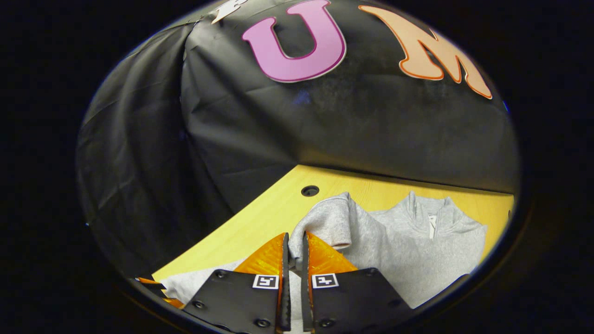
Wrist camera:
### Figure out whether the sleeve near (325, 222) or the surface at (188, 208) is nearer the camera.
sleeve near (325, 222)

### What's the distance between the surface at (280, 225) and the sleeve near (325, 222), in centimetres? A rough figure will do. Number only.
16

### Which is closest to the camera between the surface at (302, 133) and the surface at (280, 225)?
surface at (280, 225)

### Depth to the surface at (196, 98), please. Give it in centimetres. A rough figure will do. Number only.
46

